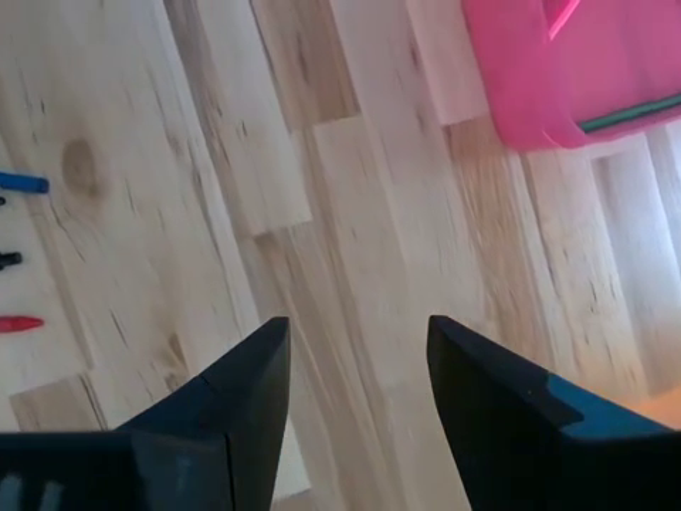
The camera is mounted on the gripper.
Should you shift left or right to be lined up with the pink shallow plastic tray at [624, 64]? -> right
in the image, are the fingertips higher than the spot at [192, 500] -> yes
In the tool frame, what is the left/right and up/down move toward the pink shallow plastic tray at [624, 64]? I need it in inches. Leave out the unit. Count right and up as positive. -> (7.1, 2.7)
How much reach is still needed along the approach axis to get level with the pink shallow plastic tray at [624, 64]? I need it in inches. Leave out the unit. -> 8.5
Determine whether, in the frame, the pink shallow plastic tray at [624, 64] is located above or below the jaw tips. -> above
